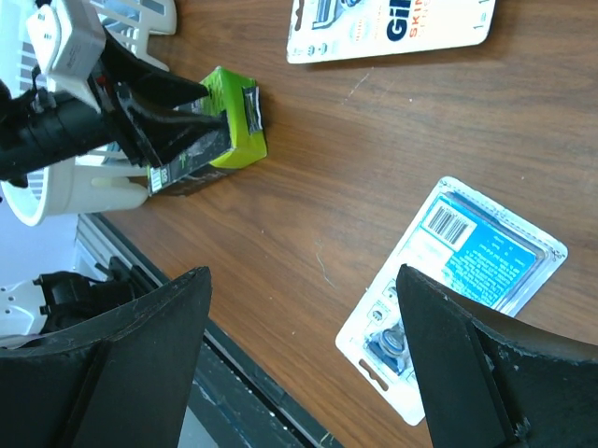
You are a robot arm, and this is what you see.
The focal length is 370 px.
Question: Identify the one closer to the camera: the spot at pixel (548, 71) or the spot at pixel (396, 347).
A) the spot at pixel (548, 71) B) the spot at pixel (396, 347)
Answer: A) the spot at pixel (548, 71)

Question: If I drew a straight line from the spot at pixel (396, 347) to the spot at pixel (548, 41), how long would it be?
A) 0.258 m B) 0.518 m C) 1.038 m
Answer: A) 0.258 m

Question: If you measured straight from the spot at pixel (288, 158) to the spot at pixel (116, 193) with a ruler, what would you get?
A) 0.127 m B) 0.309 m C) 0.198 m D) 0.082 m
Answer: B) 0.309 m

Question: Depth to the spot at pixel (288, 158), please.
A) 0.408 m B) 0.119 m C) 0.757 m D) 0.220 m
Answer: A) 0.408 m

